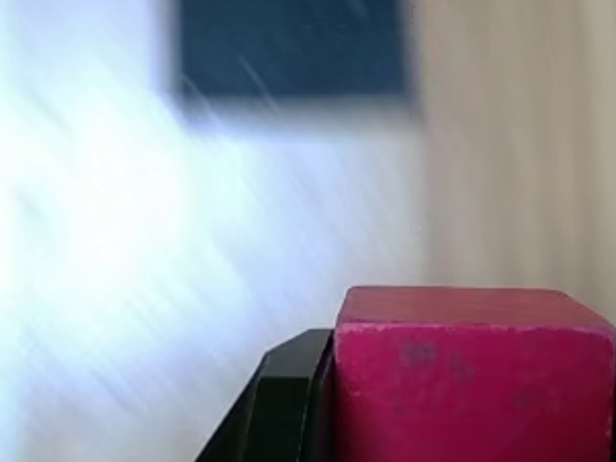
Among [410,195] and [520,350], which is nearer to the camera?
[520,350]

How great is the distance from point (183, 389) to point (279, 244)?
34 mm

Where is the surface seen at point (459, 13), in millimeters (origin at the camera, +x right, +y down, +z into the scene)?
(32, -45, 169)

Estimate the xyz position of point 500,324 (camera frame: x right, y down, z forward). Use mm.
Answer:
(27, 13, 111)

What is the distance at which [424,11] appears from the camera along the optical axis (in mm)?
170

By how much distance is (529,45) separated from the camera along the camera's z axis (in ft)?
0.550

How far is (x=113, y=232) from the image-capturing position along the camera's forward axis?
6.43 inches

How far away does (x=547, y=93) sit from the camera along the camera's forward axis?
0.543 feet

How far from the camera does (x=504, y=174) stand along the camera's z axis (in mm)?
162

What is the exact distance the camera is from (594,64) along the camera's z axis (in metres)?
0.166

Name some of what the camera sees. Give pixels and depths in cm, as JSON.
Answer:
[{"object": "red block", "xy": [471, 438], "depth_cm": 11.1}]

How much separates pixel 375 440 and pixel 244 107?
3.16 inches

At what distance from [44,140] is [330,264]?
0.062 metres

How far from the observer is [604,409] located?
0.109 meters

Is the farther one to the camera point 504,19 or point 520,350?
point 504,19

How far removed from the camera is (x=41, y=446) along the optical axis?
0.505 feet
